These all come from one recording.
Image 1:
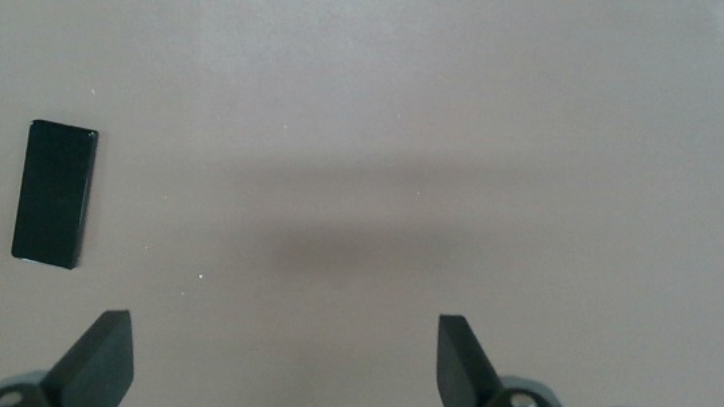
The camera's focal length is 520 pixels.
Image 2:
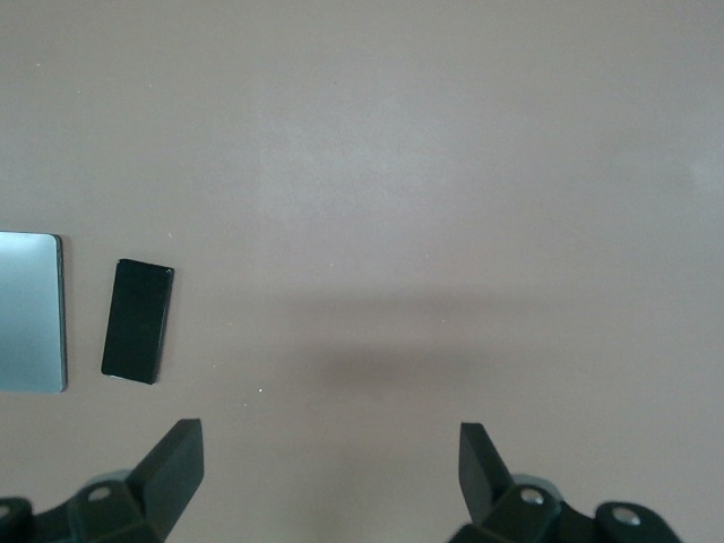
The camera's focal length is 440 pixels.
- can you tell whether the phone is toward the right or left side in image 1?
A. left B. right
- A.
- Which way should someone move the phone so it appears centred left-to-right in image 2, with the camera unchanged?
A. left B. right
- B.
